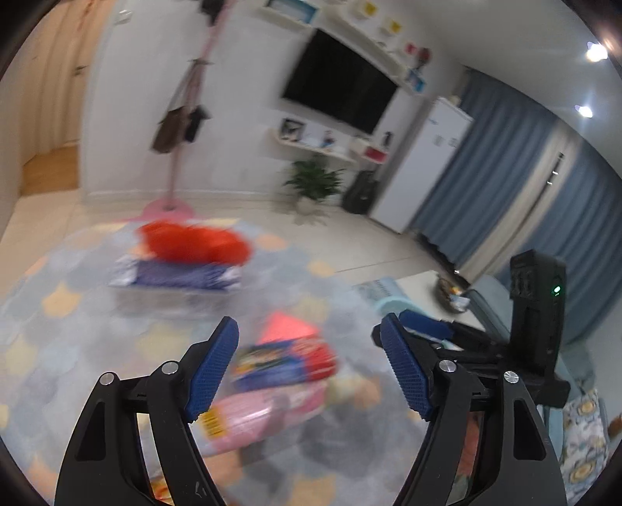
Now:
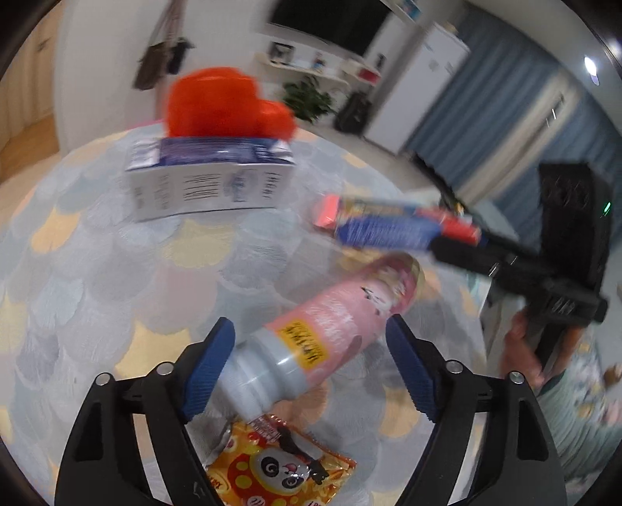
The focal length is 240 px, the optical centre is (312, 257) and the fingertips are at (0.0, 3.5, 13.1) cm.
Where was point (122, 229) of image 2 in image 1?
[111, 317]
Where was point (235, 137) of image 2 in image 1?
[192, 265]
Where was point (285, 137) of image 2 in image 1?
[238, 261]
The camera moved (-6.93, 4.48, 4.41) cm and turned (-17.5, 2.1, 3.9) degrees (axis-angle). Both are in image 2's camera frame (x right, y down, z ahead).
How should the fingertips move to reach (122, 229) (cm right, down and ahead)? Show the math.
Match in image 1: (111, 317)
Lens distortion: too large to triangulate
Depth ≈ 14.3 cm
Right of the camera ≈ -14.8 cm
Down from the camera ≈ -2.2 cm
Offset = (right, down, depth) - fingertips = (-14.8, -2.2, 14.3) - (0.0, 3.5, 13.1) = (-14.8, -5.7, 1.2) cm
Between the fingers? no
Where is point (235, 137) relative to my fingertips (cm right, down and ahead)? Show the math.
Match in image 1: (192, 265)
Lens distortion: too large to triangulate
Depth ≈ 16.9 cm
Right of the camera ≈ -6.2 cm
Down from the camera ≈ -9.7 cm
Offset = (right, down, depth) - fingertips = (-6.2, -9.7, 16.9) - (0.0, 3.5, 13.1) = (-6.2, -13.2, 3.8) cm
Between the fingers? no
